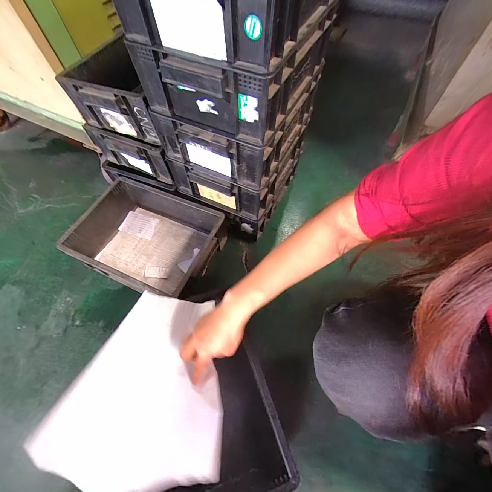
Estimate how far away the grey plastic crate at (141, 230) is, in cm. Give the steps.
Edges: (84, 212), (206, 268)
Real span ≈ 35.6 cm
Apparent span = √((206 - 84)² + (268 - 212)²) = 134 px
Focal length ≈ 240 px
Distance = focal length × real span / apparent span = 240 × 35.6 / 134 = 63.8 cm
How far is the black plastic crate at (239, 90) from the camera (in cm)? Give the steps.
Edges: (127, 48), (329, 31)
Real span ≈ 45.5 cm
Apparent span = √((329 - 127)² + (48 - 31)²) = 203 px
Distance = focal length × real span / apparent span = 240 × 45.5 / 203 = 53.8 cm
